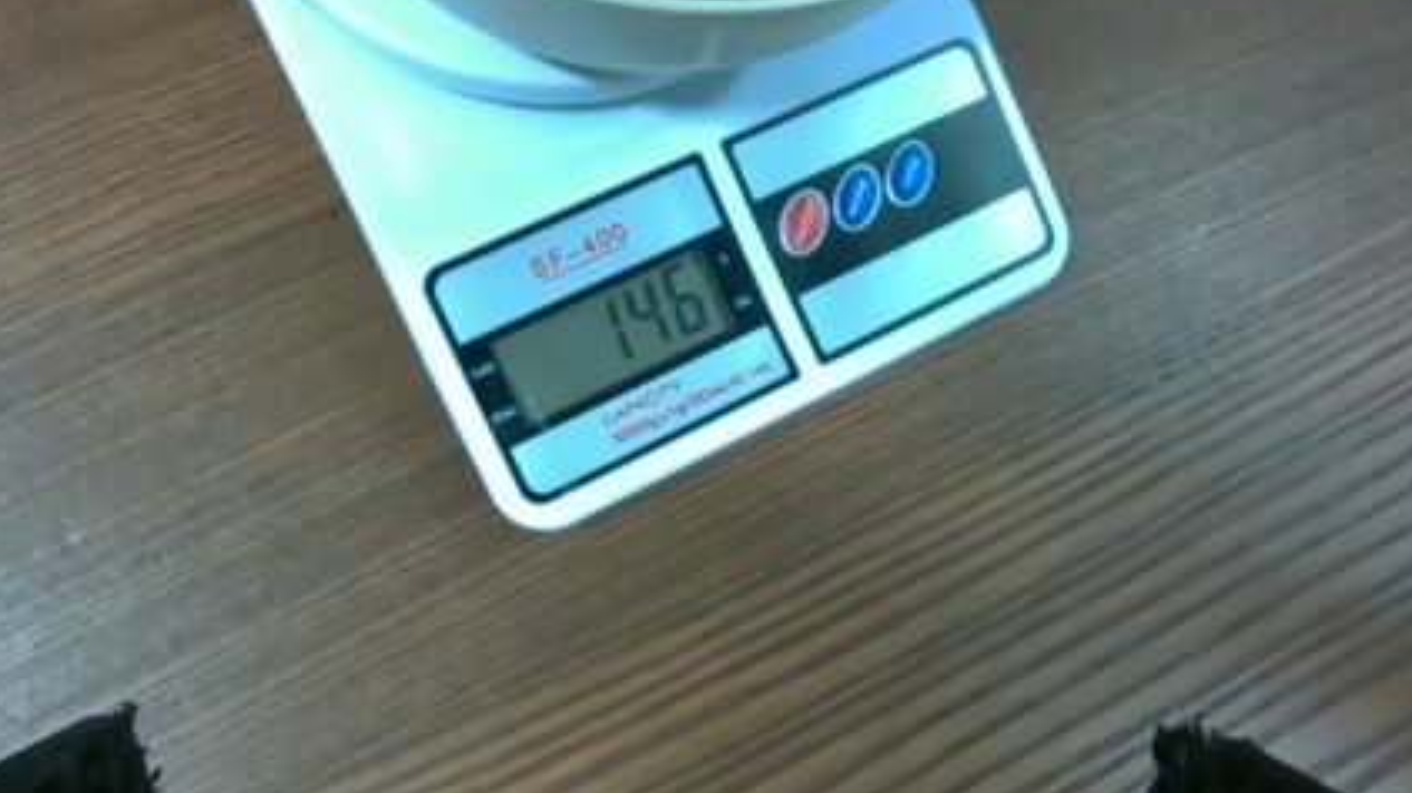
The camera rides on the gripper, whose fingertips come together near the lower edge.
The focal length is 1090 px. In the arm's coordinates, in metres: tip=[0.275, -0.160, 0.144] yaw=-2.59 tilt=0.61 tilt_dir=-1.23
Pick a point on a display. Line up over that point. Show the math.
Display: pixel (650, 316)
Going straight down, the gripper lands at: (577, 639)
Gap right in the image: about 0.013 m
Gap up in the image: about 0.072 m
Image right, in the arm's axes = (cos(yaw), sin(yaw)) = (cos(-2.59), sin(-2.59)) = (-0.852, -0.524)
Image up, in the arm's axes = (-sin(yaw), cos(yaw)) = (0.524, -0.852)
Move = gap right * image right + gap up * image up = 0.013 * (-0.852, -0.524) + 0.072 * (0.524, -0.852) = (0.027, -0.068) m
New position = tip + move = (0.275, -0.160) + (0.027, -0.068) = (0.302, -0.228) m
Distance to move = sqrt(0.027^2 + (-0.068)^2) = 0.073 m
Lined up before the move (within 0.02 m)? 0.073 >= 0.02, so no
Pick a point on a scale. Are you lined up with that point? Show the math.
Scale: pixel (680, 245)
Going straight down, the gripper lands at: (577, 639)
Gap right in the image: about 0.020 m
Gap up in the image: about 0.088 m
Image right, in the arm's axes = (cos(yaw), sin(yaw)) = (cos(-2.59), sin(-2.59)) = (-0.852, -0.524)
Image up, in the arm's axes = (-sin(yaw), cos(yaw)) = (0.524, -0.852)
Move = gap right * image right + gap up * image up = 0.020 * (-0.852, -0.524) + 0.088 * (0.524, -0.852) = (0.029, -0.085) m
New position = tip + move = (0.275, -0.160) + (0.029, -0.085) = (0.304, -0.245) m
Distance to move = sqrt(0.029^2 + (-0.085)^2) = 0.090 m
Lined up (within 0.02 m)? 0.090 >= 0.02, so no
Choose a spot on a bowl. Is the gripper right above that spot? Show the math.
Bowl: pixel (567, 18)
Going straight down, the gripper lands at: (577, 639)
Gap right in the image: about -0.008 m
Gap up in the image: about 0.105 m
Image right, in the arm's axes = (cos(yaw), sin(yaw)) = (cos(-2.59), sin(-2.59)) = (-0.852, -0.524)
Image up, in the arm's axes = (-sin(yaw), cos(yaw)) = (0.524, -0.852)
Move = gap right * image right + gap up * image up = -0.008 * (-0.852, -0.524) + 0.105 * (0.524, -0.852) = (0.062, -0.085) m
New position = tip + move = (0.275, -0.160) + (0.062, -0.085) = (0.337, -0.245) m
Distance to move = sqrt(0.062^2 + (-0.085)^2) = 0.105 m
Lined up (within 0.02 m)? 0.105 >= 0.02, so no
